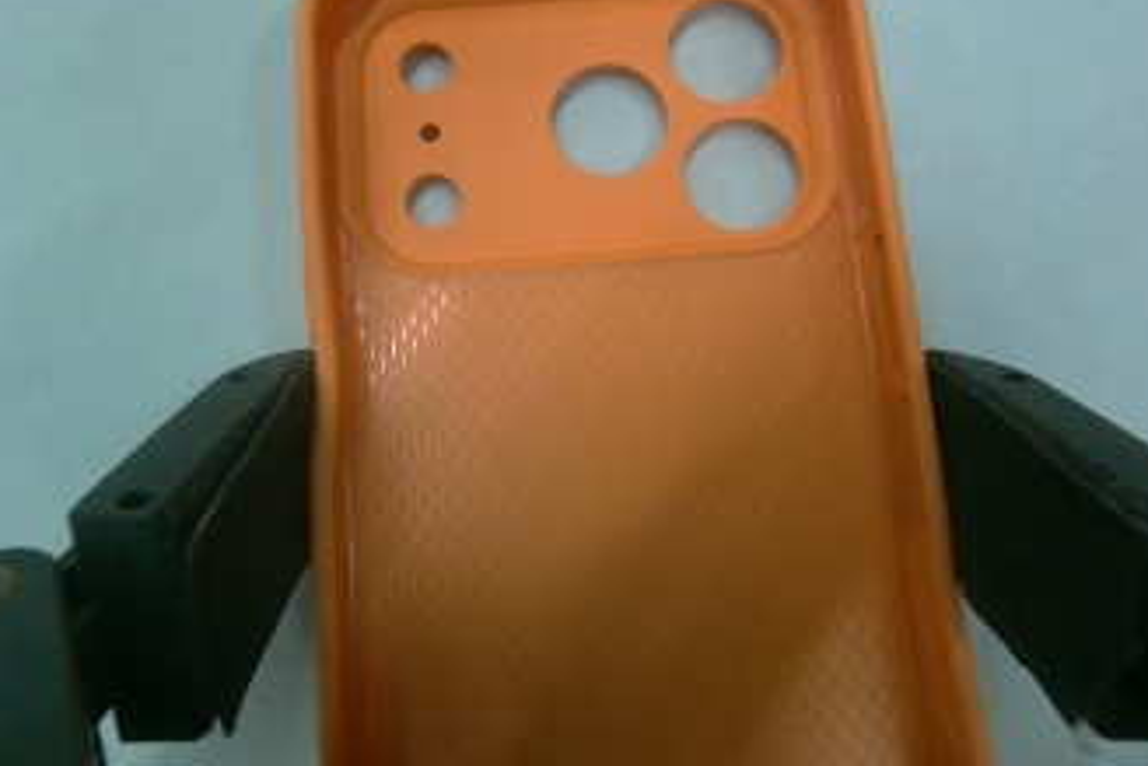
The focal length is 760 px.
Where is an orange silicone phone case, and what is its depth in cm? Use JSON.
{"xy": [638, 578], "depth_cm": 8.7}
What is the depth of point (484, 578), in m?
0.087
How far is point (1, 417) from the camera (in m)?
0.105
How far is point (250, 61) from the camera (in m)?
0.116
